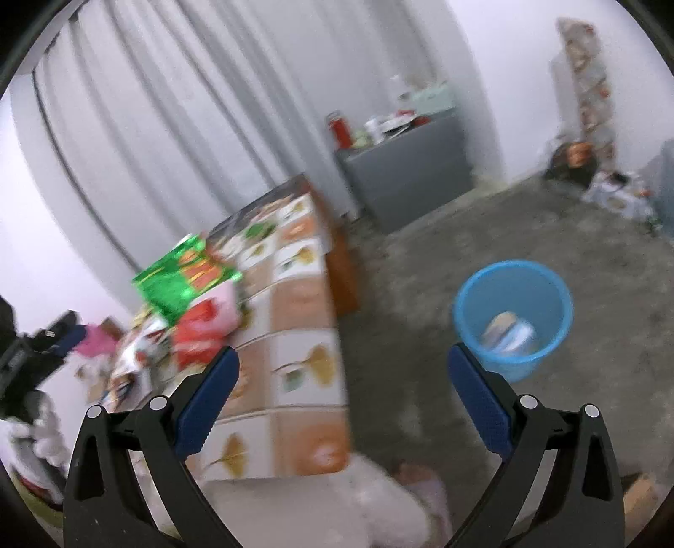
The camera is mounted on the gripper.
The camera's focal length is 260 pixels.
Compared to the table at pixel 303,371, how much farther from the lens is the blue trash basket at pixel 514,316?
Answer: Around 30 cm
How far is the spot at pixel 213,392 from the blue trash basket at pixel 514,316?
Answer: Around 69 cm
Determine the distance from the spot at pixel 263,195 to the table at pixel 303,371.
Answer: Around 100 cm
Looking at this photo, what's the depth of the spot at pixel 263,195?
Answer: Around 108 cm
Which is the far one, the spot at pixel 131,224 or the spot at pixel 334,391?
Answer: The spot at pixel 131,224
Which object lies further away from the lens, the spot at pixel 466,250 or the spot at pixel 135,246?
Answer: The spot at pixel 135,246
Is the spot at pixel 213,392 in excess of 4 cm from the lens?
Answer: Yes
